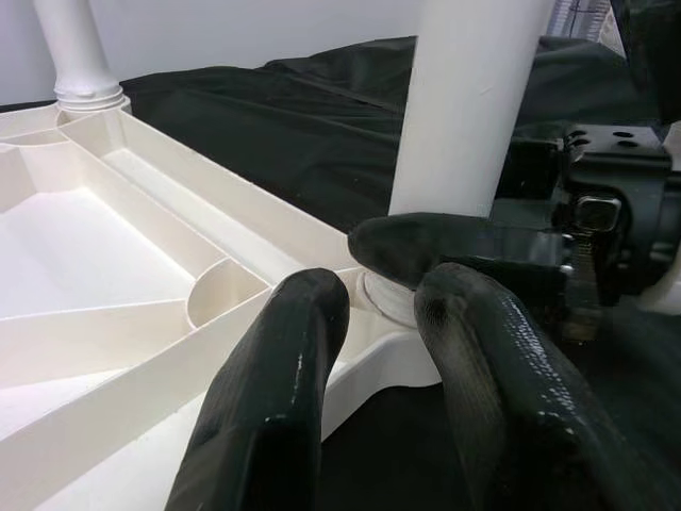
point [112, 162] depth from viewpoint: 0.35 m
dist point [287, 385] to point [407, 273]: 0.09 m
measured depth of point [515, 108]: 0.14 m
point [279, 150] / point [112, 162] distance: 0.14 m
farther from lens, point [71, 184] or point [279, 150]: Point [279, 150]
point [337, 132] depth from viewpoint: 0.44 m
point [287, 385] depth from viewpoint: 0.06 m
